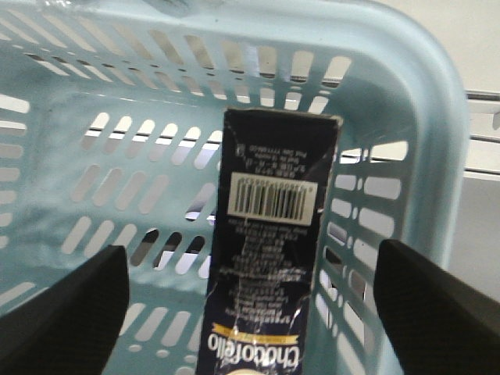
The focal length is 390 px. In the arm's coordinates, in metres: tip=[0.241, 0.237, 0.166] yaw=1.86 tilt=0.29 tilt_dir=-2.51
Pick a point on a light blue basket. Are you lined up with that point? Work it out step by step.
Light blue basket: at (99, 76)
Where the gripper would land: (253, 254)
Error right in the image: about -0.117 m
Error up in the image: about 0.081 m
Image right, in the arm's axes = (cos(yaw), sin(yaw)) = (cos(1.86), sin(1.86)) = (-0.285, 0.958)
Image up, in the arm's axes = (-sin(yaw), cos(yaw)) = (-0.958, -0.285)
Move = error right * image right + error up * image up = -0.117 * (-0.285, 0.958) + 0.081 * (-0.958, -0.285) = (-0.044, -0.135) m
New position = tip + move = (0.241, 0.237) + (-0.044, -0.135) = (0.197, 0.102) m
Distance to move = sqrt((-0.044)^2 + (-0.135)^2) = 0.142 m
Lined up (within 0.02 m)? 0.142 >= 0.02, so no
